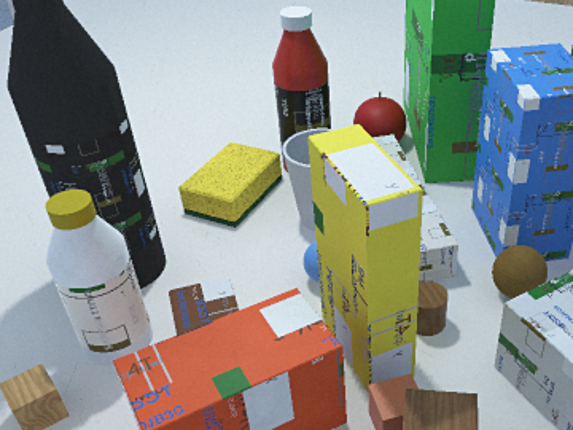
Input: Find which of the spot at (529, 320) and the spot at (298, 225) lies farther from the camera. Reply in plain English.
Output: In terms of distance to the camera, between the spot at (529, 320) and the spot at (298, 225) the larger belongs to the spot at (298, 225).
Input: Looking at this photo, is the spot at (346, 56) or the spot at (564, 330) farther from where the picture was taken? Reply in plain English.
Output: Seen from the camera, of the spot at (346, 56) and the spot at (564, 330) the further one is the spot at (346, 56).
Input: What depth would a depth sensor at the camera report for the cube @ (34, 400), in m? Reply in plain English.
Output: From the lens, the cube @ (34, 400) is about 0.489 m away.
Input: Say how far the cube @ (34, 400) is from the spot at (495, 298). In m, please. Reply in plain English.
Output: distance from the cube @ (34, 400) to the spot at (495, 298) is roughly 0.366 m
